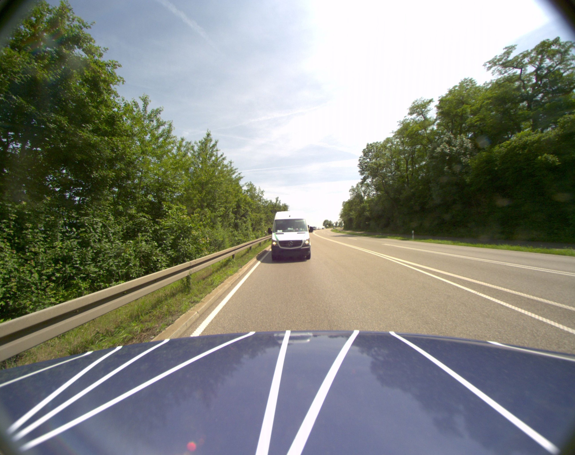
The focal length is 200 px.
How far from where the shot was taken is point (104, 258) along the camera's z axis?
16.7 ft

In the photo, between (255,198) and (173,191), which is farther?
(255,198)

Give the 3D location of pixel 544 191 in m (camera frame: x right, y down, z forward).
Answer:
(19.90, -2.99, 15.70)

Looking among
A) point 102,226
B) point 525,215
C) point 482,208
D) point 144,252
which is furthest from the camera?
point 482,208

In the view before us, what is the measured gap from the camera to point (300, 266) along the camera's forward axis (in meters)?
8.70

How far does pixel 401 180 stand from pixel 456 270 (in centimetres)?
3779

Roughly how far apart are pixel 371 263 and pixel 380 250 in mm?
4676

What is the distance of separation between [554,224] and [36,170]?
92.2 feet

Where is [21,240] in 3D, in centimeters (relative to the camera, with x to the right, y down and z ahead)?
(-566, 23, 428)

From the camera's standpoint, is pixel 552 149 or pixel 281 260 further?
pixel 552 149

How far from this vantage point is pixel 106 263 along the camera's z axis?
208 inches

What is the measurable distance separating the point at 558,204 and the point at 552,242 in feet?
9.76

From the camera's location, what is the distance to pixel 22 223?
12.6ft

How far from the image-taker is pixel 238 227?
1847 cm

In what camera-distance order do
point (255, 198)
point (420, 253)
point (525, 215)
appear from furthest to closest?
point (255, 198)
point (525, 215)
point (420, 253)

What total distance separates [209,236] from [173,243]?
3.37 m

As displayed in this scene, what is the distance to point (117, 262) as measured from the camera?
5634mm

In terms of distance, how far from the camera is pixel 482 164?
1829cm

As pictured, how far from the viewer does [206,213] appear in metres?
11.8

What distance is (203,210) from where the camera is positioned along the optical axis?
38.9 ft

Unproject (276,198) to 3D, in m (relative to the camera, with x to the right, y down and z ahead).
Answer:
(-3.44, -8.69, 56.52)

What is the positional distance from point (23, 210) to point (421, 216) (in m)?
37.9

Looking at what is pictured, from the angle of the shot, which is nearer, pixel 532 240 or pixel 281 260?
pixel 281 260
